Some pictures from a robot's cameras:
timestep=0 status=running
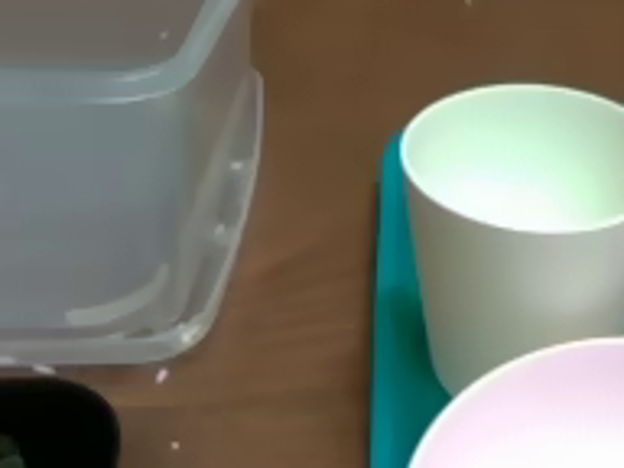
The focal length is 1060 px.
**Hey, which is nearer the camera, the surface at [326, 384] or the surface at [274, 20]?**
surface at [326, 384]

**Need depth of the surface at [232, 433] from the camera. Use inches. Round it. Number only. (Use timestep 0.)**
13

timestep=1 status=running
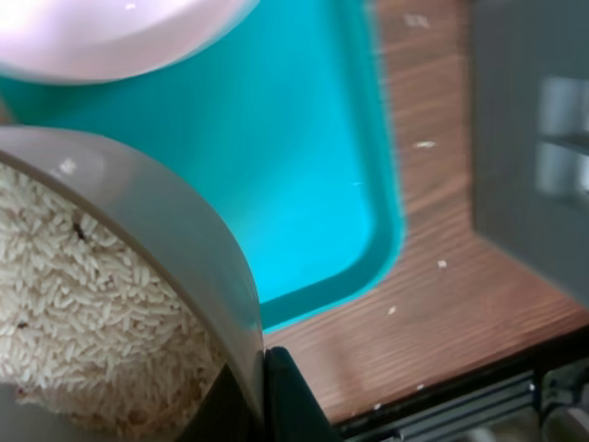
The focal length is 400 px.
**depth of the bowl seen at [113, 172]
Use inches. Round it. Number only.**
3

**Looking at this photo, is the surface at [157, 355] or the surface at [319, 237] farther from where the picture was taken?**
surface at [319, 237]

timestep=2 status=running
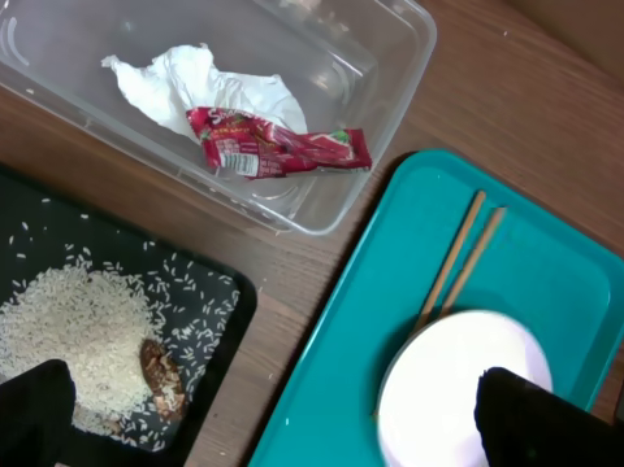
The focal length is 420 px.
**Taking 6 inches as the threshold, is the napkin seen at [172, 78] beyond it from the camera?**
Yes

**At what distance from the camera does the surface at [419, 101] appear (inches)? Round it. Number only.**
17

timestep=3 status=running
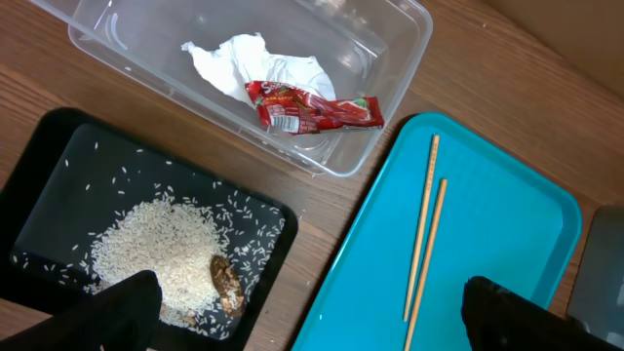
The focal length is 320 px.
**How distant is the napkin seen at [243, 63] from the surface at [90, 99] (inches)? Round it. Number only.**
7

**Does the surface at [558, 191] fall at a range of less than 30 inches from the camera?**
Yes

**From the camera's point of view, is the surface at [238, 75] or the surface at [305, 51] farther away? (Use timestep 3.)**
surface at [305, 51]

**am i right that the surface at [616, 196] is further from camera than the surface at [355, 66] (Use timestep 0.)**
No

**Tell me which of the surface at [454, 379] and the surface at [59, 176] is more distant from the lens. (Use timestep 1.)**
surface at [454, 379]

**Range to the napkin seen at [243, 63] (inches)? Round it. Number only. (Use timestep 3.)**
13

